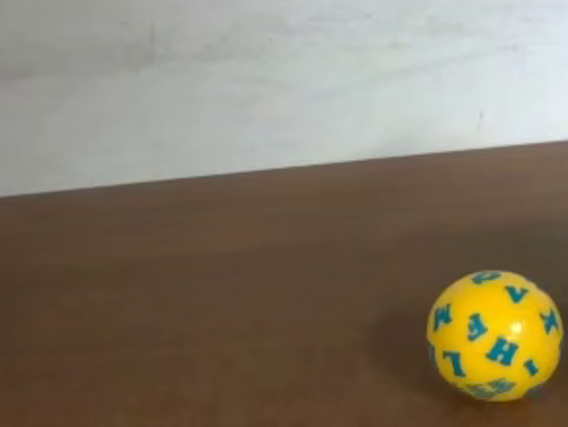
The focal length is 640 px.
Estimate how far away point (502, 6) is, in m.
0.541
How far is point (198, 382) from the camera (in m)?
0.370
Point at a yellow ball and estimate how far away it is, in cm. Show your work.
Position in the image: (492, 330)
Edges: (427, 335), (563, 335)
Apparent size = 563 − 427 = 136 px
Actual size ≈ 6.4 cm
Depth = focal length × actual size ÷ apparent size = 640 × 6.4 ÷ 136 = 30.1 cm
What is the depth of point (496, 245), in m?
0.457
